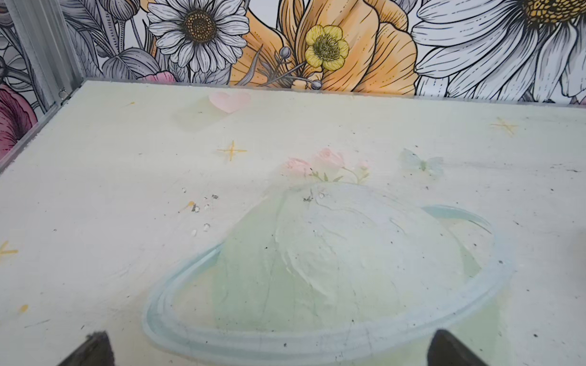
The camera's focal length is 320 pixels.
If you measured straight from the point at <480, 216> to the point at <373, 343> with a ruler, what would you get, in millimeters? The point at <373, 343> lies at a distance from the point at <480, 216> of about 156 millimeters.
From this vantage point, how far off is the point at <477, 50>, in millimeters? The point at <477, 50> is at a depth of 419 millimeters.
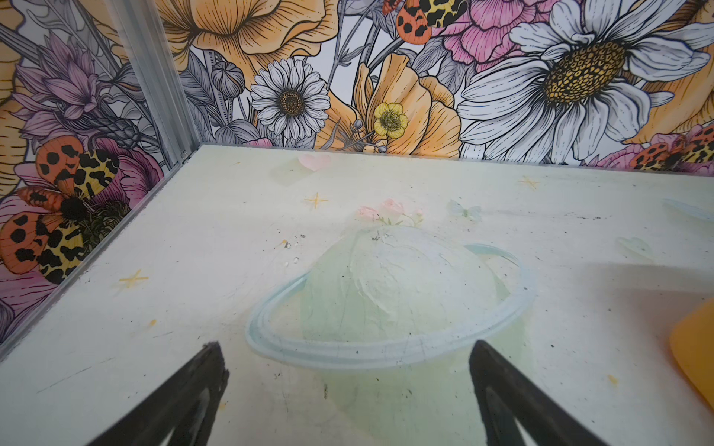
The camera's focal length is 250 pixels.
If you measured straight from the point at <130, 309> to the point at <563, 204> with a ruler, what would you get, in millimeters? The point at <563, 204> lies at a distance from the point at <130, 309> of about 507 millimeters.
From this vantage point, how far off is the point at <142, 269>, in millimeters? The point at <142, 269> is at a depth of 236 millimeters.
